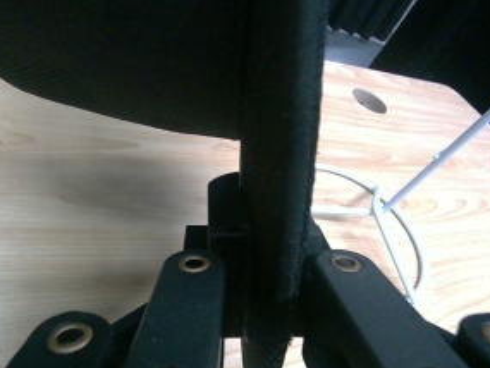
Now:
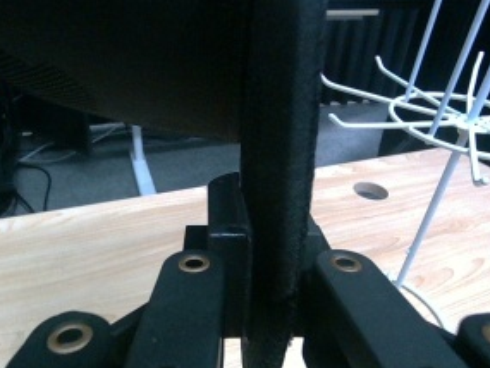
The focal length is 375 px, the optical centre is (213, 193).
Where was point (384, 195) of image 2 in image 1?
[382, 109]
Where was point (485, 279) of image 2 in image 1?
[465, 221]
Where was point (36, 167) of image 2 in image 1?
out of view
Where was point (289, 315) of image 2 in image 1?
on the gripper
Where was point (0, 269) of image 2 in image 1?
out of view
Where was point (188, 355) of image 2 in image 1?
on the gripper
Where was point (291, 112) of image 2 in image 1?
on the gripper
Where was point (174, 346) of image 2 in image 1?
on the gripper
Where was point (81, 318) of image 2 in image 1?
on the gripper
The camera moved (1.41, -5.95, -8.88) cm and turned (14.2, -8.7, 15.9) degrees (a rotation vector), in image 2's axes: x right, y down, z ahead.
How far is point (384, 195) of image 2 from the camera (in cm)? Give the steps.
In image 1: (382, 109)
Lens distortion: small
Corrected for the turn = (382, 109) rotated by (-14.2, 8.7, -15.9) degrees = (428, 147)
Parallax in y = 147 - 195 = -48 px
Pixels from centre = 147 - 193 = -46 px
Depth = (focal length * move down - pixels from centre * move ahead) / parallax = (375 * (-5.95) - (-46) * (-8.88)) / (-48) = (-2231.25 - 408.48) / (-48) = -2639.73 / (-48) = 55.0 cm
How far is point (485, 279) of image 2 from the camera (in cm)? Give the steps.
In image 1: (465, 221)
Lens distortion: small
Corrected for the turn = (465, 221) rotated by (-14.2, 8.7, -15.9) degrees = (578, 235)
Parallax in x = 578 - 485 = 93 px
Pixels from centre = 578 - 213 = 365 px
Depth = (focal length * move right - pixels from centre * move ahead) / parallax = (375 * 1.41 - 365 * (-8.88)) / 93 = (528.75 - (-3241.2)) / 93 = 3769.95 / 93 = 40.5 cm
